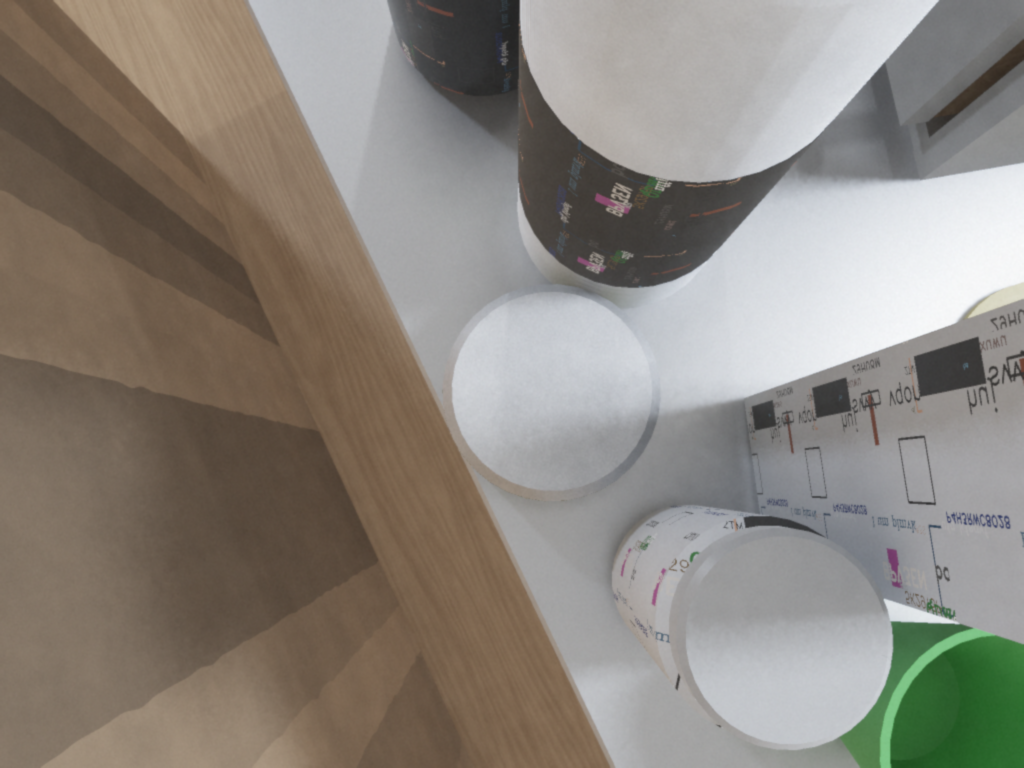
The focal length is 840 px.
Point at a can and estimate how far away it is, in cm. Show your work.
Position in the image: (551, 392)
Endpoints: (443, 392), (660, 392)
Apparent size = 660 - 443 = 217 px
Real size ≈ 8.4 cm
Depth = focal length * real size / apparent size = 840 * 8.4 / 217 = 32.5 cm
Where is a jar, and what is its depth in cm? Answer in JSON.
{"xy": [756, 622], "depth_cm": 21.7}
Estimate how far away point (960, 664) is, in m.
0.334
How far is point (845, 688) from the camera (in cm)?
21.5
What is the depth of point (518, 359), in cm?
32.4
